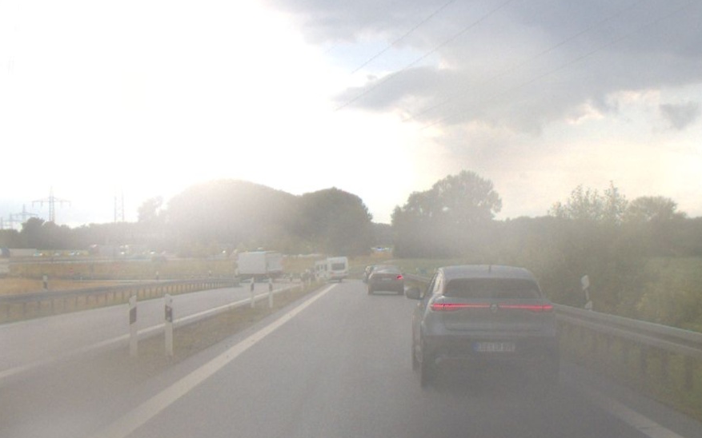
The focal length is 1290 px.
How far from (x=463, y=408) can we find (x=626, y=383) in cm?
308

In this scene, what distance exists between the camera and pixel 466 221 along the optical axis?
15067 millimetres

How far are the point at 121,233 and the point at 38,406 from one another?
8049 millimetres

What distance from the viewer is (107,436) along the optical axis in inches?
455

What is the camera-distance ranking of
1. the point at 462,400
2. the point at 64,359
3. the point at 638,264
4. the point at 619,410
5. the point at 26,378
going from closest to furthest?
the point at 619,410 < the point at 462,400 < the point at 26,378 < the point at 64,359 < the point at 638,264

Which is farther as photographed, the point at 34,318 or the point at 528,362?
the point at 34,318

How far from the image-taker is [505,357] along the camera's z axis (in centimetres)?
1501

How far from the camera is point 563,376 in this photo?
49.3 ft

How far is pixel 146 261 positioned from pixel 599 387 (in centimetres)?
933

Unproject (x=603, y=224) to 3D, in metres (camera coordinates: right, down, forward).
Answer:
(7.59, 0.16, 38.44)

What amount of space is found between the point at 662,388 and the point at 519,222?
2895mm

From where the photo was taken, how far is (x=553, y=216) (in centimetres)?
3905

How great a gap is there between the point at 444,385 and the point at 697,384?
3501 mm

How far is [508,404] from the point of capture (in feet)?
49.1

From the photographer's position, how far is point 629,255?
38964 millimetres

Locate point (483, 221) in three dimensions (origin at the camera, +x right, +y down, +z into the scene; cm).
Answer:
(155, 3, 1499)

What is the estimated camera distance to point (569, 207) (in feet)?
128

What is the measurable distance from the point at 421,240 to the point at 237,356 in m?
6.95

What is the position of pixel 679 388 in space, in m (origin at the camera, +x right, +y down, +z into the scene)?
(4.14, 2.04, 16.04)

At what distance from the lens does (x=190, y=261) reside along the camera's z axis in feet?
75.1

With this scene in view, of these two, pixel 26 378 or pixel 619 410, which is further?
pixel 26 378

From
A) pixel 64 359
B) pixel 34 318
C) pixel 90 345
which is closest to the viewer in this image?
pixel 64 359

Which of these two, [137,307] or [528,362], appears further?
[137,307]
